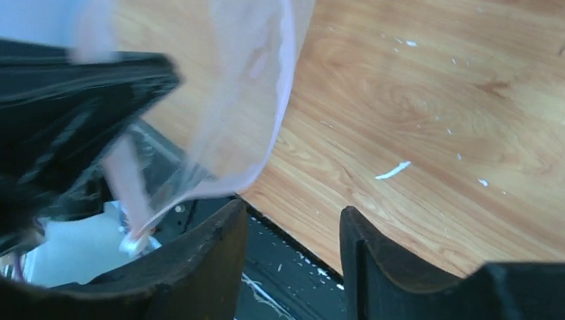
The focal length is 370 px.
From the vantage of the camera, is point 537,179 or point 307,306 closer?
point 537,179

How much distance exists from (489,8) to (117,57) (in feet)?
0.833

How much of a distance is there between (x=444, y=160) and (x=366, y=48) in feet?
0.388

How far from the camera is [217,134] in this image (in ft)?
1.431

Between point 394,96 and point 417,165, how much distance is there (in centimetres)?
6.1

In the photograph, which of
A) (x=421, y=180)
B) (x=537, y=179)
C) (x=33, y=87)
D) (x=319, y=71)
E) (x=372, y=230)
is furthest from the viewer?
(x=319, y=71)

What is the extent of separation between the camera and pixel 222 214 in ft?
0.417

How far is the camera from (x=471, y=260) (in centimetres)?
27.3

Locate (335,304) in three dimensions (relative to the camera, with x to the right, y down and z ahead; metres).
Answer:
(0.051, 0.137, 0.346)

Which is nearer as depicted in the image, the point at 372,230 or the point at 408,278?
the point at 408,278

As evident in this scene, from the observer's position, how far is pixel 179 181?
474 millimetres

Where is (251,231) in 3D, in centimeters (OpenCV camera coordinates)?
(-3.3, 7.8, 40.5)

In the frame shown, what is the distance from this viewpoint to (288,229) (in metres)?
0.378

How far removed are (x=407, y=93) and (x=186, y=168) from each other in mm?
287

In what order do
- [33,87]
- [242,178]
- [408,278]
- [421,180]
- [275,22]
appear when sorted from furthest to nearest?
[242,178]
[275,22]
[421,180]
[33,87]
[408,278]

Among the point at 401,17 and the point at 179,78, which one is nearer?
the point at 179,78

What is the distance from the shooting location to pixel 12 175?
15.2 centimetres

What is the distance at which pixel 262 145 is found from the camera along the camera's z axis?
397mm

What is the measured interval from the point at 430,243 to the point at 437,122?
0.321 ft

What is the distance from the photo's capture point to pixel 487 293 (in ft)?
0.108

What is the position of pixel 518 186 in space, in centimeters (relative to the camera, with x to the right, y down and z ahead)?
(17.0, 1.9, 25.4)

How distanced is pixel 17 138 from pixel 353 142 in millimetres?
247

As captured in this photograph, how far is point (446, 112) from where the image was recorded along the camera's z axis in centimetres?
28.4
